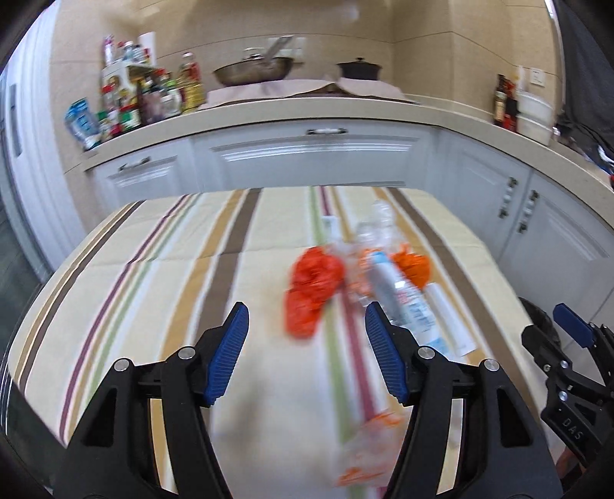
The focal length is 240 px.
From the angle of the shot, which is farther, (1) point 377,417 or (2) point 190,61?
(2) point 190,61

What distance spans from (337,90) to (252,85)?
0.943ft

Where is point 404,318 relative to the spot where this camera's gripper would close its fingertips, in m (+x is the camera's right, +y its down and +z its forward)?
(0.081, 0.024, 0.051)

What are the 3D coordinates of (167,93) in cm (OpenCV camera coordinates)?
(-49.8, -55.1, 59.6)

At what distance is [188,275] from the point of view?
0.882 ft

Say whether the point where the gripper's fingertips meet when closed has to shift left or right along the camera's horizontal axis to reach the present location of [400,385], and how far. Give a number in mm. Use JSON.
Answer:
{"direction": "right", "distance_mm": 32}

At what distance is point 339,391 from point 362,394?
1.9cm

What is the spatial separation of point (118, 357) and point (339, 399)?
221mm

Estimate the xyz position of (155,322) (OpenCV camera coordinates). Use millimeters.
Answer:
(-165, 80, 210)

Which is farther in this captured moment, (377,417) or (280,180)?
(280,180)

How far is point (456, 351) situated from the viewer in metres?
0.173

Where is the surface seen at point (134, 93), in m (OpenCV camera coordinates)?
(-0.586, -0.524, 0.506)

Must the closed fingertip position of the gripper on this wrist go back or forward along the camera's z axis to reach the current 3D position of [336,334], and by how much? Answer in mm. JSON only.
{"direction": "forward", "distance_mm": 72}

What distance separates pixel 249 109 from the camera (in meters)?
0.537

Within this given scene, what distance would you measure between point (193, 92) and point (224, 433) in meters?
1.025

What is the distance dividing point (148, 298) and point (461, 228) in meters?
0.471

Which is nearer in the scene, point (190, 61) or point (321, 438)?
point (321, 438)

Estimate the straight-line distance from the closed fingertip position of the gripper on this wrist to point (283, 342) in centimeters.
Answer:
8.6

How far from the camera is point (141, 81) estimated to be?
1.608 ft

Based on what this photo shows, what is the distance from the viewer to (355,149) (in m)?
0.676

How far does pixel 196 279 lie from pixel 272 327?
0.120 meters

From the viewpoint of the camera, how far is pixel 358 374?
0.170 metres

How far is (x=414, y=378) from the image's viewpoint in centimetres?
6.6

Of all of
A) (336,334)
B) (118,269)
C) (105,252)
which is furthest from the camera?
(105,252)

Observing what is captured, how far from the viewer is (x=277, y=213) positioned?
1.270ft

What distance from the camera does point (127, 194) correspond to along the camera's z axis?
590 millimetres

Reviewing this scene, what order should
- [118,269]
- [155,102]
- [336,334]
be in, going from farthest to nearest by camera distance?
[155,102] → [118,269] → [336,334]
